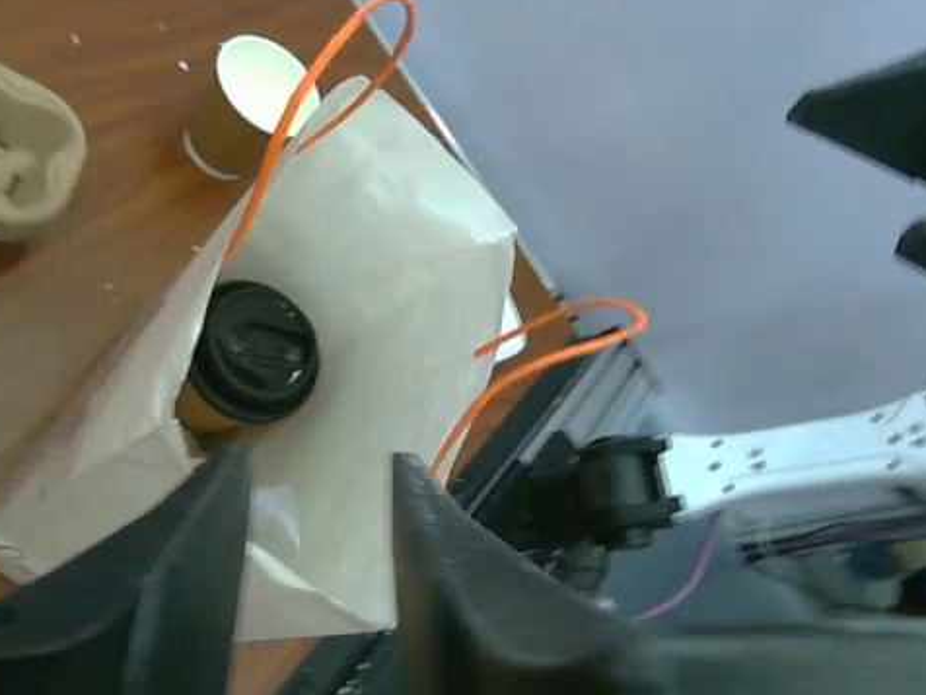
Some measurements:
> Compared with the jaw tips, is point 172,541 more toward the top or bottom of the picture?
Bottom
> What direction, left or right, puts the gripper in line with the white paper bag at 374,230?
Right
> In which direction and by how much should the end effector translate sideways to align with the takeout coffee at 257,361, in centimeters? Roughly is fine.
Left by 5cm
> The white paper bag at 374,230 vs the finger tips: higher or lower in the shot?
Higher
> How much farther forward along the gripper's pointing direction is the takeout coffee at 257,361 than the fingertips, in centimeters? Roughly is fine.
20cm
